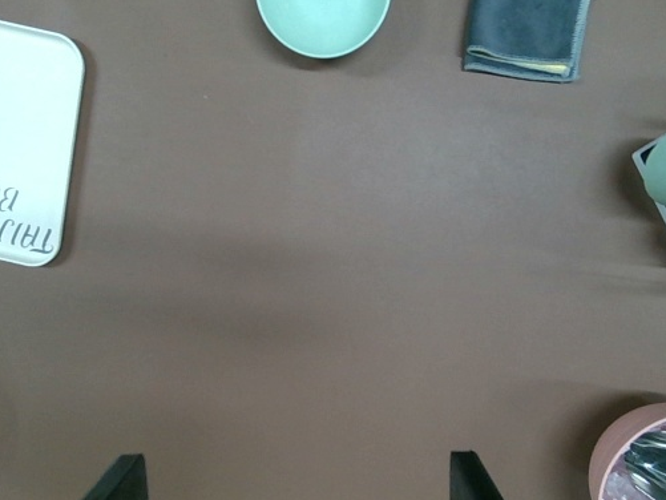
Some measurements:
Operator: Find the distance between the surface at (442, 156) and the camera. [centimetres] Format: JSON
Robot: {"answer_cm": 58.3}
Operator: With the surface at (661, 173) as zero, what's the depth of the surface at (578, 229)? [centimetres] Format: JSON
Robot: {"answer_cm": 8.1}
Operator: how far the surface at (242, 361) from the surface at (661, 173)
[centimetres] Format: JSON
Robot: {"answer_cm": 49.4}
Operator: Could you check if the surface at (242, 361) is closer to the camera than 30 cm? Format: JSON
Robot: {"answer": false}
Operator: Depth to the surface at (509, 226), please. [centimetres] Format: JSON
Robot: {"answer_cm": 58.8}
Operator: Now find how far the surface at (578, 229) is from the surface at (492, 112). [centimetres] Format: JSON
Robot: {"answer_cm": 16.6}
Operator: The surface at (442, 156) and the surface at (509, 226): distance? [centimetres] Format: JSON
Robot: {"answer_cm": 11.2}
